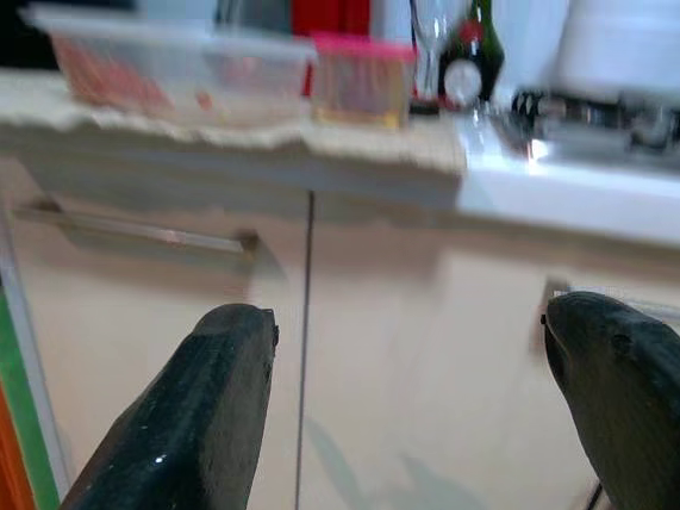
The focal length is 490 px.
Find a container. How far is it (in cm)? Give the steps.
Position in the image: (365, 76)
Edges: (314, 77), (412, 84)
Size in the image = sqrt((412 - 314)^2 + (84 - 77)^2) = 98 px
Actual size ≈ 8.7 cm
Distance = focal length * actual size / size in the image = 490 * 8.7 / 98 = 43.5 cm
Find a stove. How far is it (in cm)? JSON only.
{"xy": [549, 128], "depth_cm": 36.8}
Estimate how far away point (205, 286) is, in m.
0.43
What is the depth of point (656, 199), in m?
0.32
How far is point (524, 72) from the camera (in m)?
0.79
